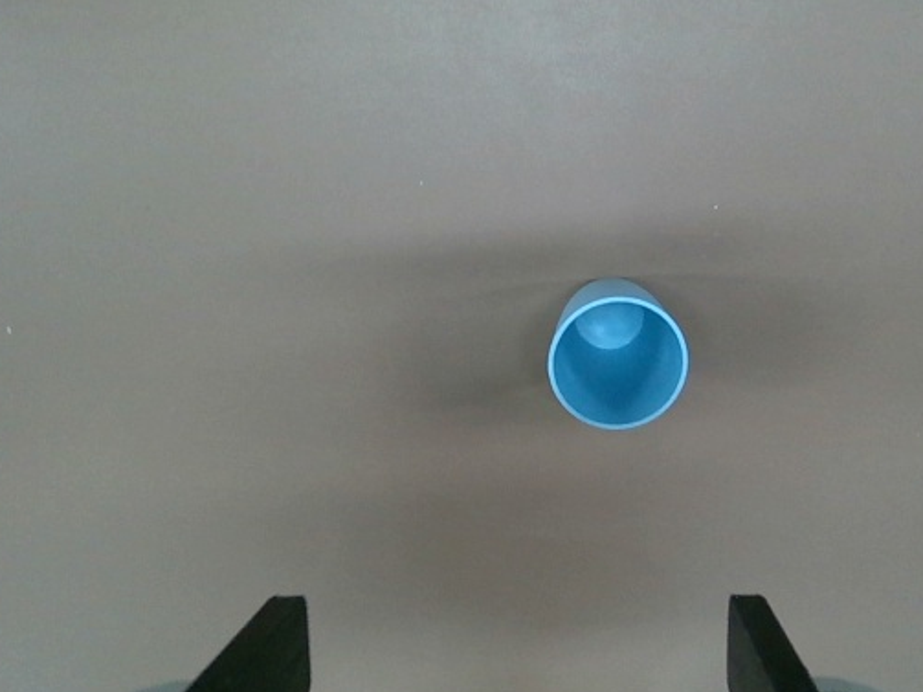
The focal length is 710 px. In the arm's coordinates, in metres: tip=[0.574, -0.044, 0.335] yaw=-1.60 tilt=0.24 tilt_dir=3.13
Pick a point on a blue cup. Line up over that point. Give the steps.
Blue cup: at (619, 357)
Where the gripper would land: (547, 271)
Gap right in the image ≈ 0.048 m
Gap up in the image ≈ -0.059 m
Image right, in the arm's axes = (cos(yaw), sin(yaw)) = (cos(-1.60), sin(-1.60)) = (-0.029, -1.000)
Image up, in the arm's axes = (-sin(yaw), cos(yaw)) = (1.000, -0.029)
Move = gap right · image right + gap up · image up = 0.048 · (-0.029, -1.000) + (-0.059) · (1.000, -0.029) = (-0.060, -0.046) m
Target = tip + move = (0.574, -0.044) + (-0.060, -0.046) = (0.514, -0.090) m
Length of the move = √((-0.060)² + (-0.046)²) = 0.076 m
Already lined up (within 0.02 m)? 0.076 ≥ 0.02, so no
